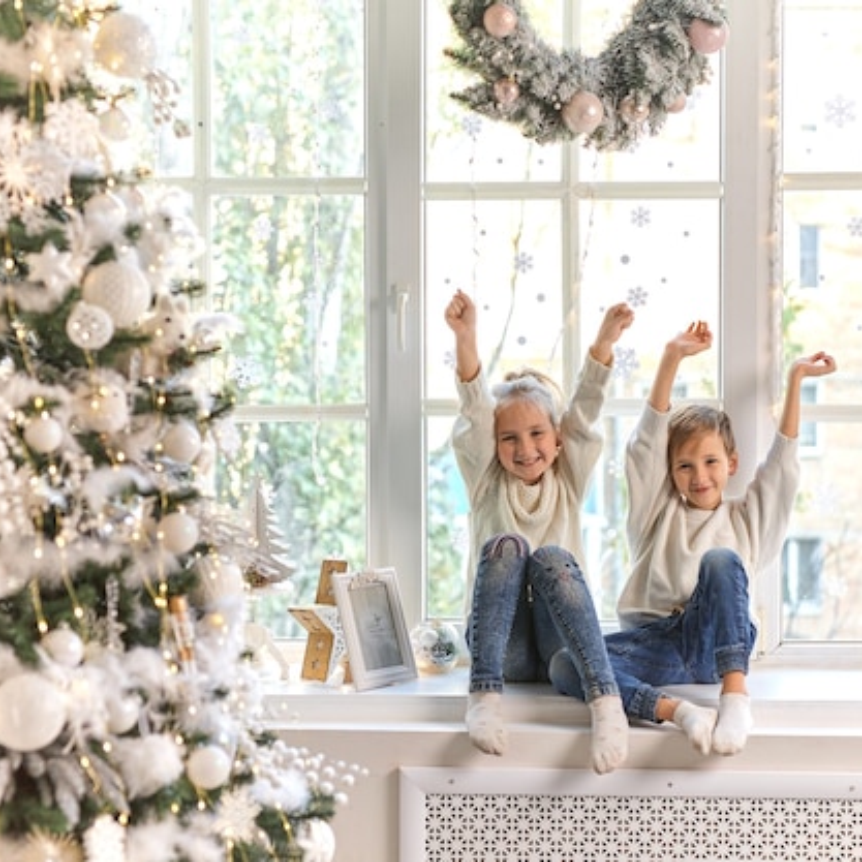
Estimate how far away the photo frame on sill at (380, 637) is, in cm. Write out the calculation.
Edge pixels: (364, 570), (387, 687)
Actual size ≈ 21.6 cm
Apparent size = √((387 − 364)² + (687 − 570)²) = 119 px
Focal length ≈ 1610 px
Distance = focal length × actual size / apparent size = 1610 × 21.6 / 119 = 292.2 cm
